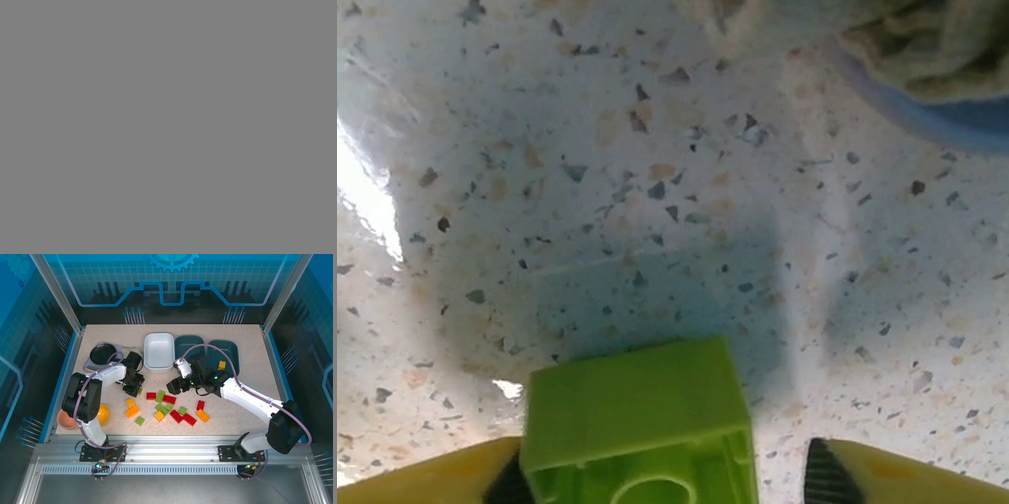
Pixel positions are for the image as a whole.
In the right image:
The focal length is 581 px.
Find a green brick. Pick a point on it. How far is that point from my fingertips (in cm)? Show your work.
Where the fingertips would meet: pixel (673, 467), depth ≈ 9.3 cm
Green brick: pixel (636, 457), depth ≈ 8.5 cm
Forward = object depth − fingertip depth = 8.5 − 9.3 = -0.8 cm
Right of the fingertips ≈ -0.6 cm
Down from the fingertips ≈ -0.4 cm
Total distance = √(forward² + right² + down²) = √((-0.8)² + (-0.6)² + (-0.4)²) = 1.1 cm
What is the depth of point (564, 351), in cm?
9.6
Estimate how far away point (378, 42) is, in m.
0.07
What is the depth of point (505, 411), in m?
0.10
